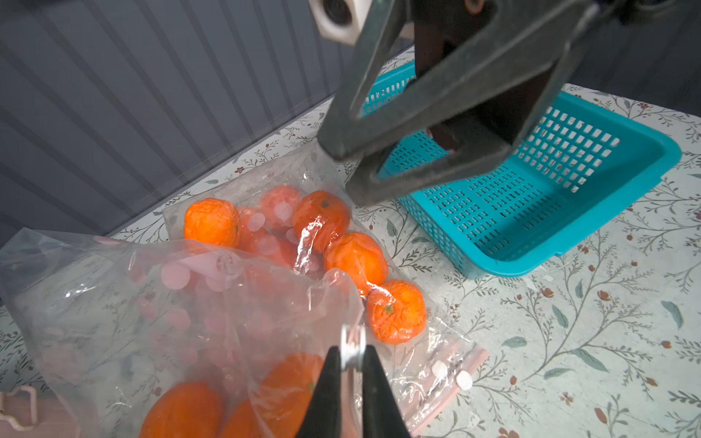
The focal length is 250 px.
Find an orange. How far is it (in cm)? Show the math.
Position in the image: (354, 254)
Opposite edges: (333, 242), (384, 280)
Size in pixels = sqrt((384 - 333)^2 + (280 - 242)^2) = 64 px
True size: about 6.9 cm
Depth = focal length * true size / size in pixels = 250 * 6.9 / 64 = 27.0 cm
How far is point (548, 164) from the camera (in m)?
0.359
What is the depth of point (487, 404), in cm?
24.2
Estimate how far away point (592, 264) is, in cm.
30.2
